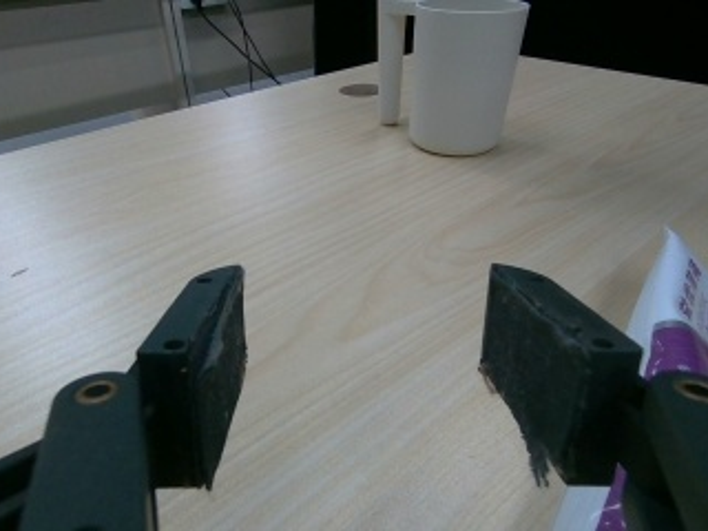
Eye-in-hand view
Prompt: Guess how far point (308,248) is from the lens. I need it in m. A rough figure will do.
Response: 0.26 metres

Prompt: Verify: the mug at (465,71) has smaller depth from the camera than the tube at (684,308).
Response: No

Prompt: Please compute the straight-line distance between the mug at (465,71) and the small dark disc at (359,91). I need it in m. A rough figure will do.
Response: 0.20 metres

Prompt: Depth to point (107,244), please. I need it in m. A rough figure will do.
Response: 0.26 metres

